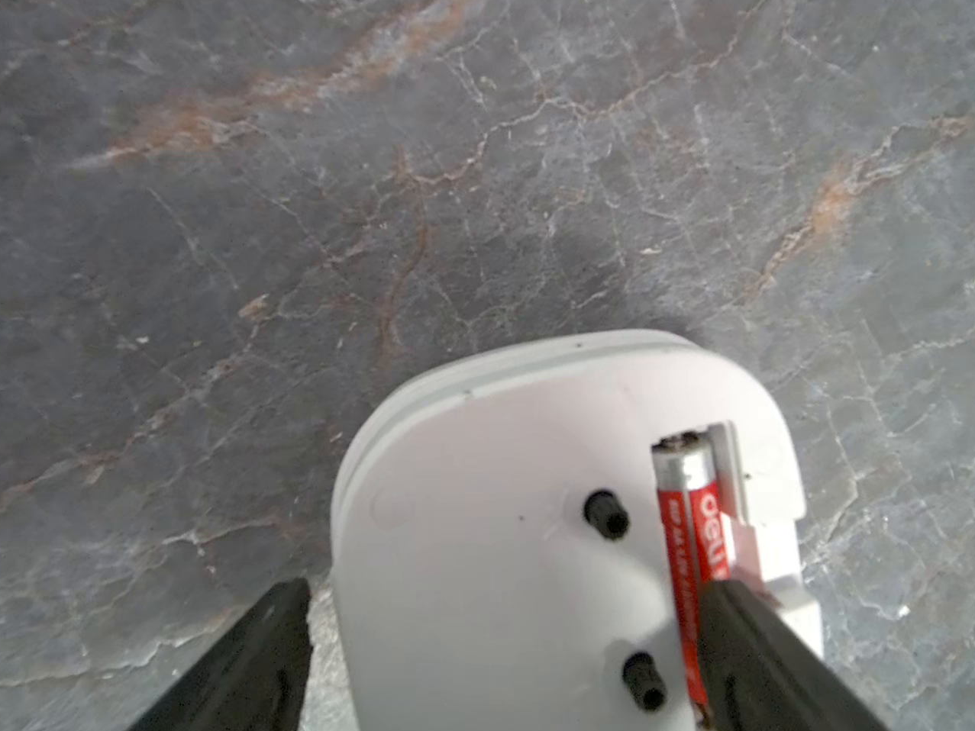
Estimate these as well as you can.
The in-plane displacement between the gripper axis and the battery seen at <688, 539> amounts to 1.4 inches to the right and 0.5 inches up.
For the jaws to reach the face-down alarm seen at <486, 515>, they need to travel 0.1 inches to the left, 0.8 inches up and 0.1 inches forward.
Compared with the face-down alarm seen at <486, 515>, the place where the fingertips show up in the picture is lower.
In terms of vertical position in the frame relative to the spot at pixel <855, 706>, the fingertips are further up.
